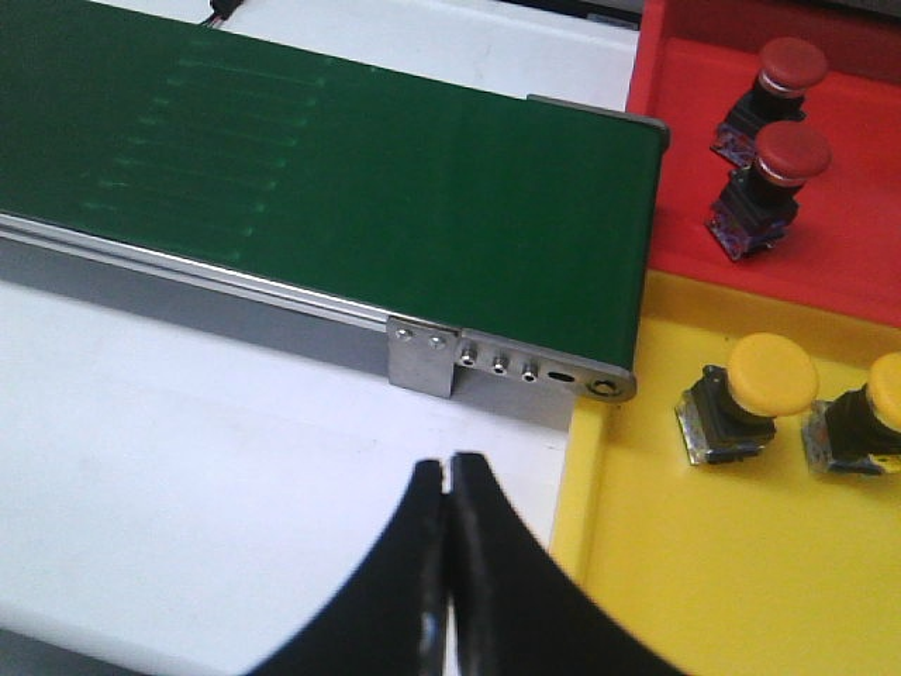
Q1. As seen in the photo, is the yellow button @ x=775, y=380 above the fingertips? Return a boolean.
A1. True

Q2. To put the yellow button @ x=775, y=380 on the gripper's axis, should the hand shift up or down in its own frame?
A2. down

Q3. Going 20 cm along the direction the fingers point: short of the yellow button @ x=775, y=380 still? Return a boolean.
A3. False

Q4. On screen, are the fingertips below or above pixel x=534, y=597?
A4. Above

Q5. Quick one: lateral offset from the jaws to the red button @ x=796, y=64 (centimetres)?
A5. right: 19.1

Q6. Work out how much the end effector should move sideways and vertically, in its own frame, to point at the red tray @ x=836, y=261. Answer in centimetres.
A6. right: 22.8 / down: 4.1

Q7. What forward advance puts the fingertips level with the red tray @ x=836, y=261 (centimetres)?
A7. 30.7

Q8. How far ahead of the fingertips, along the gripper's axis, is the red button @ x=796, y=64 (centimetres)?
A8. 32.3

